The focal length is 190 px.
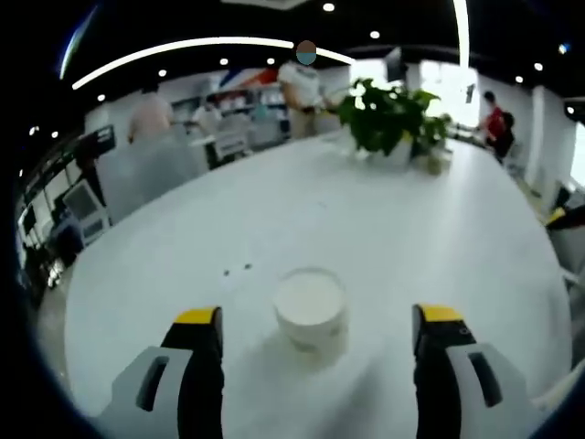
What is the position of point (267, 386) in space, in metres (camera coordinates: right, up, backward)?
(-0.043, -0.152, -0.133)

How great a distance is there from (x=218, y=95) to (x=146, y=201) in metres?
4.516

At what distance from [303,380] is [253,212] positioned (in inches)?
13.15

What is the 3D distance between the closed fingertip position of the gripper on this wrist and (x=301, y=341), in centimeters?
3.6

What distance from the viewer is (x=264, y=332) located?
185 mm

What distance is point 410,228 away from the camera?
318mm

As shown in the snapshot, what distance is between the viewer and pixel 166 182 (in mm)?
613

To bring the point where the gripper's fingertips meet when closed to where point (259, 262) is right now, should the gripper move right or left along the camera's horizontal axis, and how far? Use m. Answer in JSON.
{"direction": "left", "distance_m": 0.076}

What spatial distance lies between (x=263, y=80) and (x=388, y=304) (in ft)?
19.065

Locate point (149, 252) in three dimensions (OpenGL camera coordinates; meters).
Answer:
(-0.349, -0.059, -0.304)

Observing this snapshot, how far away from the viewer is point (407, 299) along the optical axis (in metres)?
0.204

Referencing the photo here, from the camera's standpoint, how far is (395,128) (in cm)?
47.3

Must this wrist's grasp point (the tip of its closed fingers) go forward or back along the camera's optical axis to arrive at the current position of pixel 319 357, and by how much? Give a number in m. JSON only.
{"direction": "forward", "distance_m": 0.023}

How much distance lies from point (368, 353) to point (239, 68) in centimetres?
572.9

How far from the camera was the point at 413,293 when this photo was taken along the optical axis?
209 mm

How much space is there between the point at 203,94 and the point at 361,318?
5111 millimetres

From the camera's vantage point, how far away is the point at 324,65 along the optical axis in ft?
14.668

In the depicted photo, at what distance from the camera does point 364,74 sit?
13.363ft

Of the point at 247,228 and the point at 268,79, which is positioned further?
the point at 268,79

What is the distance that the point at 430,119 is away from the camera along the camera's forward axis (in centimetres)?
45.7

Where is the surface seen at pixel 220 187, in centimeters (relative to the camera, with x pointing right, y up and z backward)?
(-28.6, 11.6, -55.1)

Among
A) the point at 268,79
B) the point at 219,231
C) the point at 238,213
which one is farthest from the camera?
the point at 268,79

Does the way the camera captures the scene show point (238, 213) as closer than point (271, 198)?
Yes

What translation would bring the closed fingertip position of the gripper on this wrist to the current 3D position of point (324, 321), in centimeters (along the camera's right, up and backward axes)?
(1.0, -1.1, 1.1)

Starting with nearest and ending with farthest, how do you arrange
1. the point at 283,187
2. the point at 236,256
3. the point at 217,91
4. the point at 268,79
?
1. the point at 236,256
2. the point at 283,187
3. the point at 217,91
4. the point at 268,79

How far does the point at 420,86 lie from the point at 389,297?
5379 millimetres

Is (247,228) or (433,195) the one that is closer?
(247,228)
